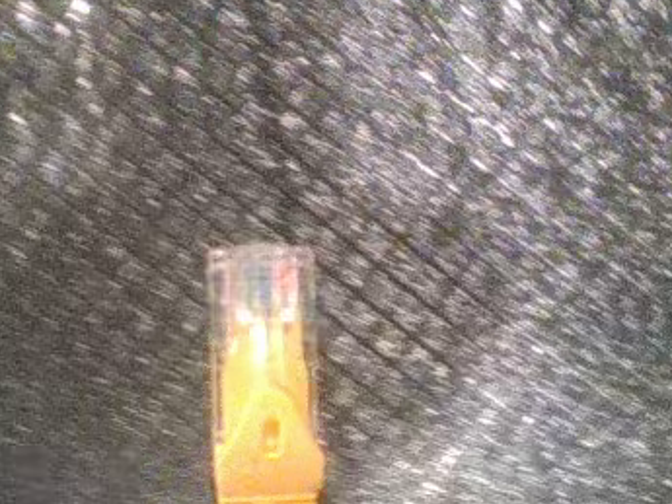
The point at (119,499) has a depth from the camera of 0.306 m.
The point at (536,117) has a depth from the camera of 0.300 m.
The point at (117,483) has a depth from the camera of 0.306 m.
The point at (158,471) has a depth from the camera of 0.306 m.
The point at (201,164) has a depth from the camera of 0.300 m.
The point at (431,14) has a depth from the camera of 0.298 m.
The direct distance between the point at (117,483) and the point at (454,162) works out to 0.120 m.
